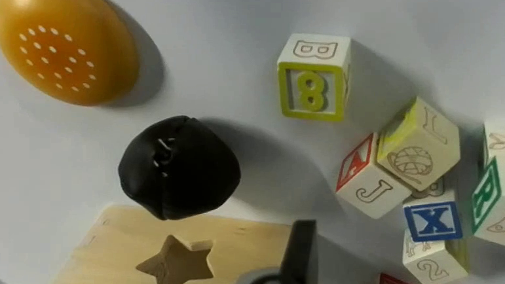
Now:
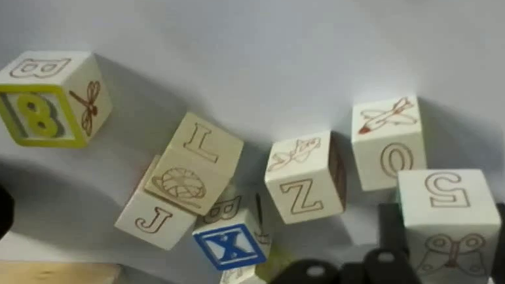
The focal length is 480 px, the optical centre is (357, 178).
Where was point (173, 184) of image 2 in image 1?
[405, 160]
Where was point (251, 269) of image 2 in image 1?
[440, 243]
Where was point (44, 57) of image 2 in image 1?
[313, 40]
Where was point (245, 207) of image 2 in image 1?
[452, 187]
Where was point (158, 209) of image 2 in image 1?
[382, 181]
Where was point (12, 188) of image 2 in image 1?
[235, 151]
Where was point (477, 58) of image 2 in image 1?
out of view
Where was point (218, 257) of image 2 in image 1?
[418, 230]
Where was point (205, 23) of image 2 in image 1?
[461, 18]
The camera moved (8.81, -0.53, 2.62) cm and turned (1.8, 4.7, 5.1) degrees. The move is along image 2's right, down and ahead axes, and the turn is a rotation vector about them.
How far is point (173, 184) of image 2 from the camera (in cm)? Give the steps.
In image 1: (405, 160)
Lens distortion: small
Corrected for the turn = (405, 160) rotated by (-1.8, -4.7, -5.1) degrees = (364, 173)
Parallax in x = 364 - 173 = 191 px
Pixels from centre = 364 - 357 = 7 px
Depth = (focal length * move right - pixels from centre * move ahead) / parallax = (480 * 8.81 - 7 * 2.62) / 191 = (4228.8 - 18.34) / 191 = 4210.46 / 191 = 22.0 cm
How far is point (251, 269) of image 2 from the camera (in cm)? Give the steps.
In image 1: (440, 243)
Lens distortion: small
Corrected for the turn = (440, 243) rotated by (-1.8, -4.7, -5.1) degrees = (406, 252)
Parallax in x = 406 - 251 = 155 px
Pixels from centre = 406 - 357 = 49 px
Depth = (focal length * move right - pixels from centre * move ahead) / parallax = (480 * 8.81 - 49 * 2.62) / 155 = (4228.8 - 128.38) / 155 = 4100.42 / 155 = 26.5 cm
